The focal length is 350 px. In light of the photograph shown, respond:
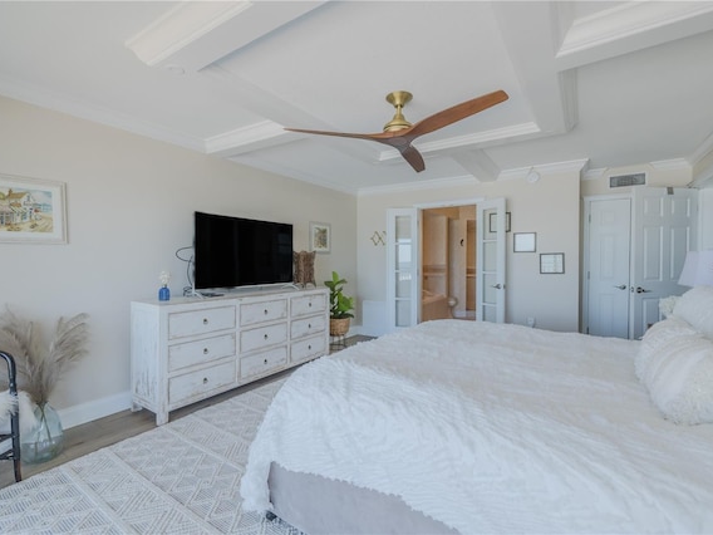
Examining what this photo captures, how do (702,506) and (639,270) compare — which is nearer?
(702,506)

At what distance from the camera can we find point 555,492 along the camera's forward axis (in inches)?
38.9

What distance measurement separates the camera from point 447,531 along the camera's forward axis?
1185 mm

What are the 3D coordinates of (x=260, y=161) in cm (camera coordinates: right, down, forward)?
(-111, -123, 408)

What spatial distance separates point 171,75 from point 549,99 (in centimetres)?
247

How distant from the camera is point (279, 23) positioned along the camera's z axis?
5.24ft

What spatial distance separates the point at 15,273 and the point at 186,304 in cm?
110

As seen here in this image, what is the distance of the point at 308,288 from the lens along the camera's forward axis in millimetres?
4361

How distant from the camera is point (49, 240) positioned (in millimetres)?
2567

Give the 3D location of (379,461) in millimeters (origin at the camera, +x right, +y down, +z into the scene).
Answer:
(85, 713, 1304)

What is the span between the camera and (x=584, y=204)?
15.1 feet

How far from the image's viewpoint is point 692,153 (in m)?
3.89

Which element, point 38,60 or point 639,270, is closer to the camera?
point 38,60

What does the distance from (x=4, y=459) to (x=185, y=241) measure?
2.02m

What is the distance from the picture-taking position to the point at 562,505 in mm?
972

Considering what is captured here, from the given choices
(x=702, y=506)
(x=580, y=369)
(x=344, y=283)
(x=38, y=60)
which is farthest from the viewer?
(x=344, y=283)

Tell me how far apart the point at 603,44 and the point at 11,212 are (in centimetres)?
372

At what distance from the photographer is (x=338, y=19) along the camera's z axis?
169 centimetres

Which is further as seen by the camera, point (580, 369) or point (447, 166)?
point (447, 166)

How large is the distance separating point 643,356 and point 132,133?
384 cm

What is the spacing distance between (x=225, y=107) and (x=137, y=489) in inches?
102

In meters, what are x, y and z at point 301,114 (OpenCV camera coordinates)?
(-0.42, -1.16, 2.69)

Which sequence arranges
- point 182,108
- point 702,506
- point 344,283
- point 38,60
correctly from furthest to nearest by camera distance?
point 344,283
point 182,108
point 38,60
point 702,506
